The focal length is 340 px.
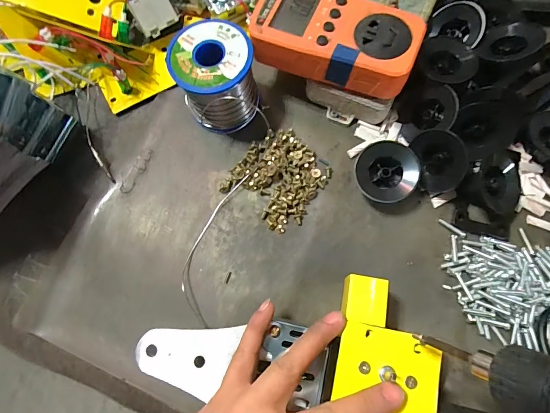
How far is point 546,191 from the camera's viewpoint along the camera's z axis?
277mm

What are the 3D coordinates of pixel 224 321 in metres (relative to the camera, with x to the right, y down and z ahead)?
(-0.039, 0.088, 0.257)

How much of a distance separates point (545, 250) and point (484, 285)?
6.0 centimetres

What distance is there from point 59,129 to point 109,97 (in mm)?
56

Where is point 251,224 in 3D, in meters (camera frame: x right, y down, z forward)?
(-0.020, 0.015, 0.281)

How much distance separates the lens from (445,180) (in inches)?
10.95

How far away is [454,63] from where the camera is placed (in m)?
0.28

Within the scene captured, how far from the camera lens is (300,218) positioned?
0.28 metres

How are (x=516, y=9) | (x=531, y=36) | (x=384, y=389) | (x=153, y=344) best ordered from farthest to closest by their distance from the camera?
(x=516, y=9)
(x=531, y=36)
(x=153, y=344)
(x=384, y=389)

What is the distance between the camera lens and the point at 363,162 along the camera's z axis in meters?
0.27

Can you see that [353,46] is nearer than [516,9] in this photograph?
Yes

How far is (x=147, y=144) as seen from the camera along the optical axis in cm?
30.6

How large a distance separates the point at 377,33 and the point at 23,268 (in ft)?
1.10

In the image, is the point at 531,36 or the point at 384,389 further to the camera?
the point at 531,36

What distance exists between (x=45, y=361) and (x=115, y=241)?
0.11m

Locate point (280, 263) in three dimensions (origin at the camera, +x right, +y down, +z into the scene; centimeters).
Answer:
(0.5, 4.6, 27.1)

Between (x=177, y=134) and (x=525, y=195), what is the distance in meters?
0.30

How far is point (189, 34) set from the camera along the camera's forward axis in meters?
0.26

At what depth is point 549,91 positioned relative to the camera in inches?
11.56

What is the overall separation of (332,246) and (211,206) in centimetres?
10.6

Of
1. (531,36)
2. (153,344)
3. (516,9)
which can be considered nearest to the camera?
(153,344)

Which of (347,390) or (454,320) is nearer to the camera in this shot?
(347,390)

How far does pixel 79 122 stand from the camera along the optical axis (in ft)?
0.98
